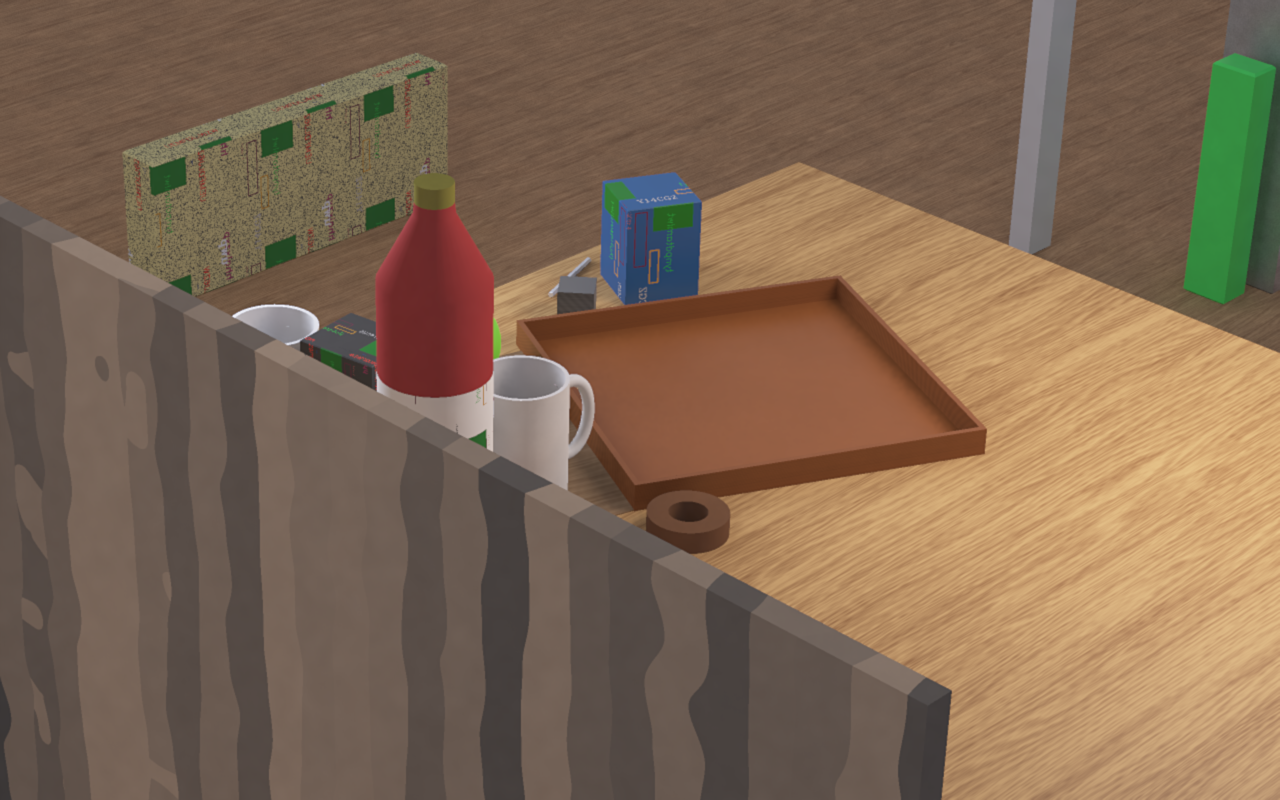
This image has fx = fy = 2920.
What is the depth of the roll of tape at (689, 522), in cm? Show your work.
Real span: about 6.5 cm
Opposite edges: (646, 522), (729, 522)
Span in pixels = 729 - 646 = 83 px
Depth = focal length * real span / span in pixels = 2920 * 6.5 / 83 = 228.7 cm
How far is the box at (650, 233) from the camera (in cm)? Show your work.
Real span: about 11.5 cm
Opposite edges: (649, 301), (652, 175)
Span in pixels = sqrt((652 - 649)^2 + (301 - 175)^2) = 126 px
Depth = focal length * real span / span in pixels = 2920 * 11.5 / 126 = 266.5 cm
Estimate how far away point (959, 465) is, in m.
2.422
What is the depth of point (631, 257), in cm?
264.1
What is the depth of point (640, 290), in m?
2.661
